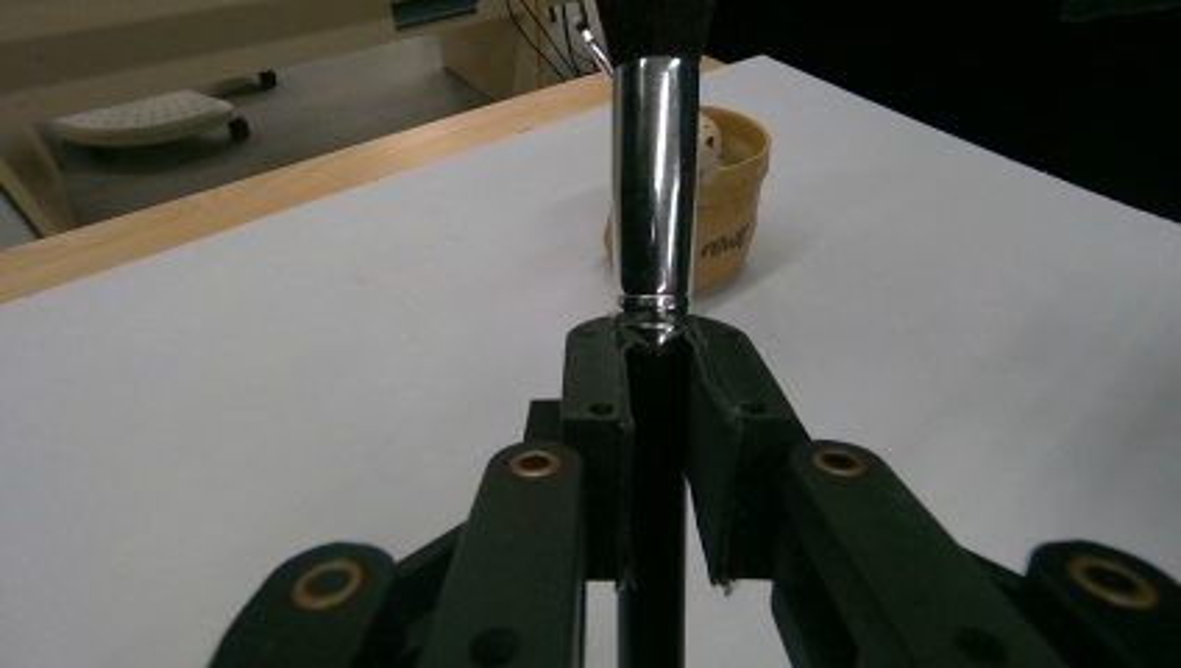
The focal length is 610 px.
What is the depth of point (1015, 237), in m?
0.380
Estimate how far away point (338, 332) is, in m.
0.315
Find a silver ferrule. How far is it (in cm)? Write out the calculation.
Position in the image: (658, 104)
Edges: (655, 57), (655, 315)
Apparent size = 315 − 57 = 258 px
Physical size ≈ 3.5 cm
Depth = focal length × physical size ÷ apparent size = 610 × 3.5 ÷ 258 = 8.3 cm
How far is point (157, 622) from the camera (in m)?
0.212
